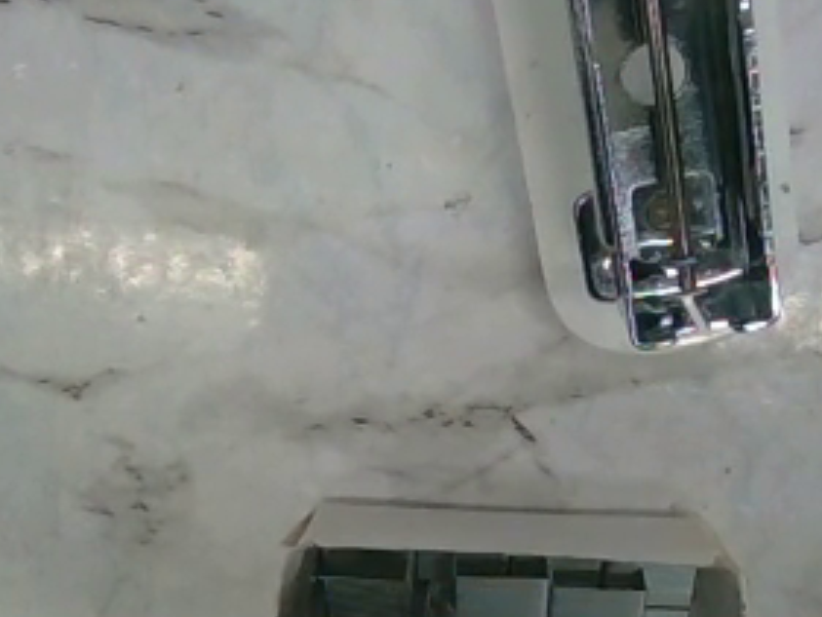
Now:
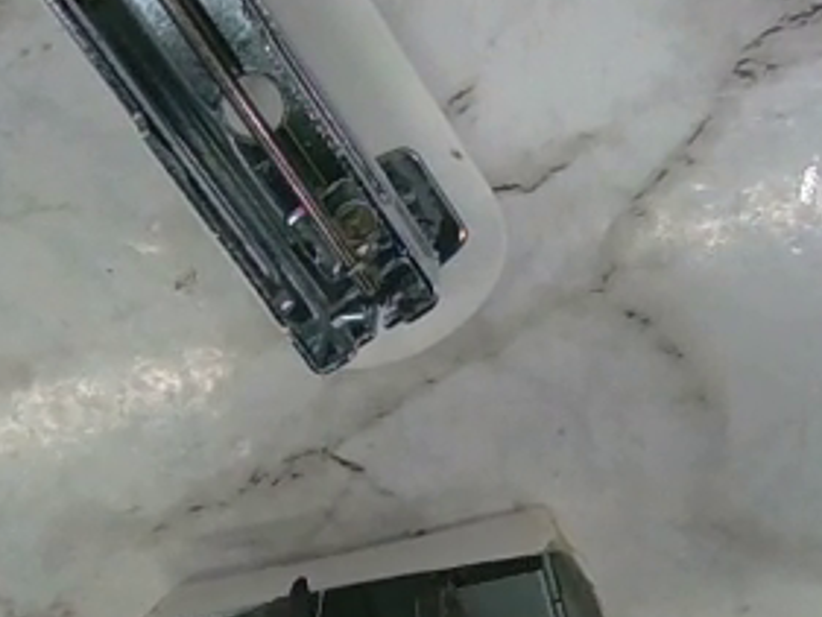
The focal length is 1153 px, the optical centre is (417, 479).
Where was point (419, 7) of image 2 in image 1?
[792, 38]
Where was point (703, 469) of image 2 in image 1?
out of view
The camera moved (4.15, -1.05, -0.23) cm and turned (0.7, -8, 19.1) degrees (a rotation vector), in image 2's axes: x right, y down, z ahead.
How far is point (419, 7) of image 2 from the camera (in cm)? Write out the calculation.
Match in image 1: (792, 38)
Lens distortion: small
Without the rotation = (792, 38) rotated by (-0.7, 8, -19.1) degrees = (799, -96)
Shift in x = 799 - 419 = 380 px
Pixels from centre = 799 - 417 = 382 px
Depth = (focal length × move right - pixels from centre × move ahead) / shift = (1153 × 4.15 - 382 × (-0.23)) / 380 = (4784.95 - (-87.86)) / 380 = 4872.81 / 380 = 12.8 cm
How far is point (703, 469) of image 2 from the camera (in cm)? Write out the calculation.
Match in image 1: out of view, so can't triangulate
Depth by eye ≈ 15.3 cm
